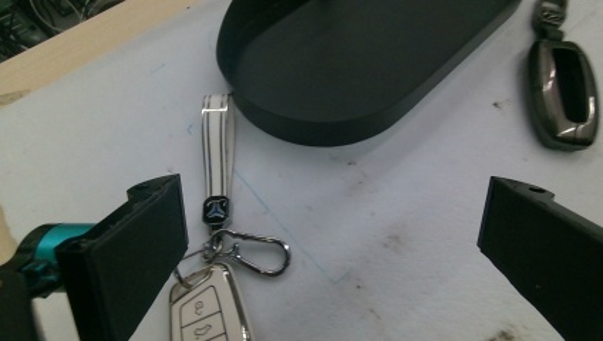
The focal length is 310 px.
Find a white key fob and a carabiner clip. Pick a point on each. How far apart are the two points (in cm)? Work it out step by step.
White key fob: at (208, 310), depth ~ 15.3 cm
Carabiner clip: at (214, 252), depth ~ 16.9 cm
Gap across the image ~ 2.5 cm
Depth gap = 16.9 - 15.3 = 1.6 cm
Straight-line distance = sqrt(gap across the image**2 + depth gap**2) = sqrt(2.5**2 + 1.6**2) = 3.0 cm
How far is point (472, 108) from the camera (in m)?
0.215
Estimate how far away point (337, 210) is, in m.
0.188
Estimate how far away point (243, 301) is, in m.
0.166
